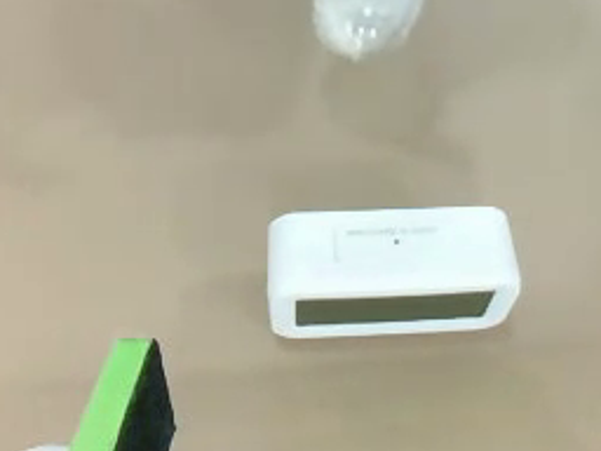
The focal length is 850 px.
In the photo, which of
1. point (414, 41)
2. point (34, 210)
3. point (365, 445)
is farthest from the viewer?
point (414, 41)

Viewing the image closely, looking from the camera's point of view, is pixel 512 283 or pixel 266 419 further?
pixel 266 419

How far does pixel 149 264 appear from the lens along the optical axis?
0.522 meters

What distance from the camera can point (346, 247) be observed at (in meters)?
0.450

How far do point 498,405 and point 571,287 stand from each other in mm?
91

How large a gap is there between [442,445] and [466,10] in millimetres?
319

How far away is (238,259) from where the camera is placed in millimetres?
524

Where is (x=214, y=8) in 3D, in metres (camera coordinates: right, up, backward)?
(-0.064, 0.157, -0.611)

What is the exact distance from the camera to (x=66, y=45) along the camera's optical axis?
23.42 inches

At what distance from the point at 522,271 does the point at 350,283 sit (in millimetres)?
137

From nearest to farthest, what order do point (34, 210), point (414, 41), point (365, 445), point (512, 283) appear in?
point (512, 283) < point (365, 445) < point (34, 210) < point (414, 41)

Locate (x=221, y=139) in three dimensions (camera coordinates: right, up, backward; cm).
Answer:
(-5.2, 5.6, -56.2)

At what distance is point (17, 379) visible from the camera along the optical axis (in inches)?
19.25

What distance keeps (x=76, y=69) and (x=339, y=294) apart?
27.0 centimetres

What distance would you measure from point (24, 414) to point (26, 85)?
232 mm

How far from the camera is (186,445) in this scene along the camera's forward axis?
1.557 ft

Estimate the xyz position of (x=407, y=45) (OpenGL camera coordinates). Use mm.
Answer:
(76, 127, -597)

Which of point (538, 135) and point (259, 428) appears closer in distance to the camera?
point (259, 428)

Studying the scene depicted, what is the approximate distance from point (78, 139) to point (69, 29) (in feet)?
0.312

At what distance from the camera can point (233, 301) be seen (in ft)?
1.681

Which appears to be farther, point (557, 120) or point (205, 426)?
point (557, 120)

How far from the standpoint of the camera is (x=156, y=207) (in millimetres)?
540

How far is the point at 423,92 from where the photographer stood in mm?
579
